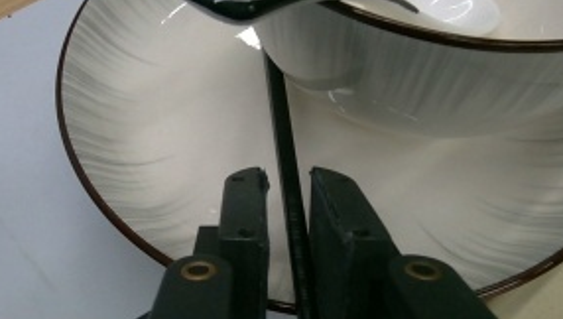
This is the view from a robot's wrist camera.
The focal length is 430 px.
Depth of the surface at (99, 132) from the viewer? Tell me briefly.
5.2 in.

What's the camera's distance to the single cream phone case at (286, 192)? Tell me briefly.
I can't see the single cream phone case here.

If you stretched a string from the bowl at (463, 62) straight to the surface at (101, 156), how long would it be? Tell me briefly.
~3.9 in

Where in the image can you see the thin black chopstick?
(298, 268)

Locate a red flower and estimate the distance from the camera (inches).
I don't see a red flower.

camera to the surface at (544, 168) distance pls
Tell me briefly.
I'd estimate 5.2 in.

